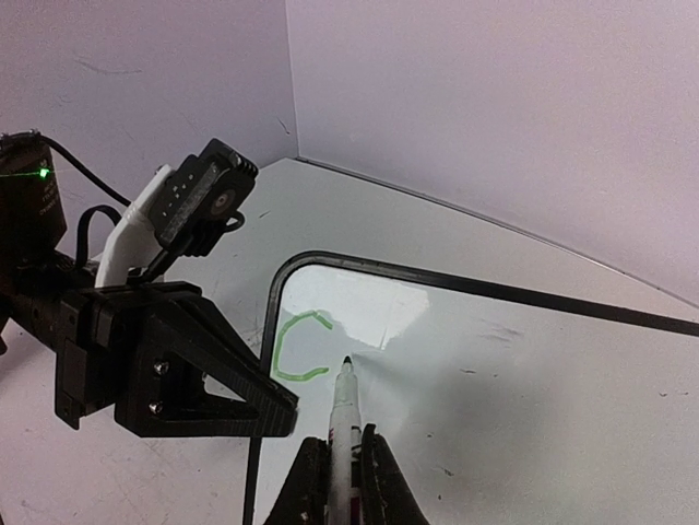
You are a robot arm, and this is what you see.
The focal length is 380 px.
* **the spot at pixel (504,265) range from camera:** 45.8 cm
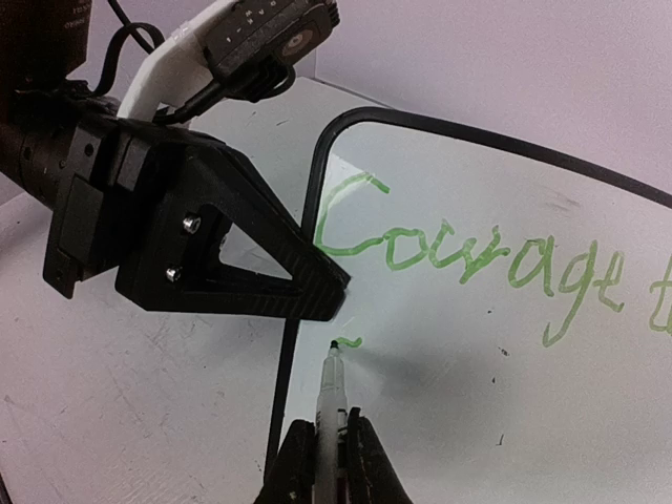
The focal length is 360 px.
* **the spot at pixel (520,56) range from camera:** 43.6 cm
